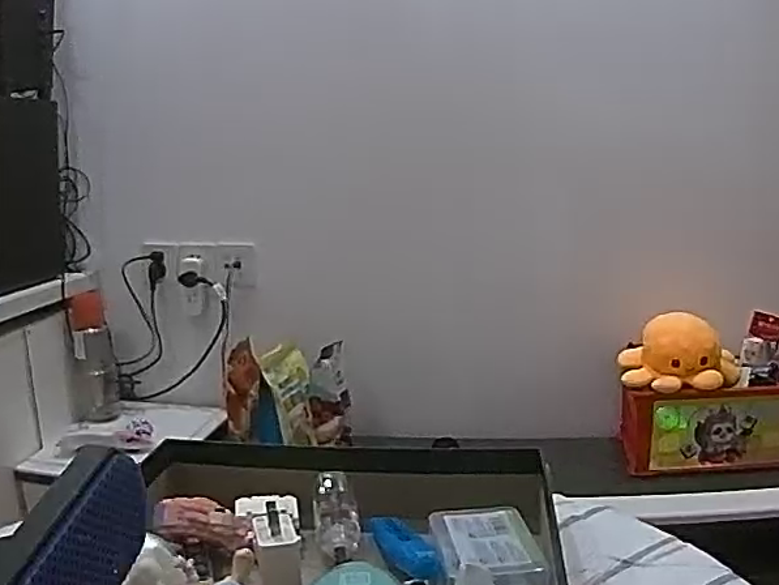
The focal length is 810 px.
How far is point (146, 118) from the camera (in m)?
1.555
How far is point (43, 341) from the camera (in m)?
1.370
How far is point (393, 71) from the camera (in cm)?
152.6
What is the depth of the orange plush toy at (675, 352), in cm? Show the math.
True size ≈ 19.2 cm
Opposite edges: (618, 356), (725, 349)
Apparent size = √((725 - 618)² + (356 - 349)²) = 107 px
Distance = focal length · true size / apparent size = 810 · 19.2 / 107 = 145.3 cm
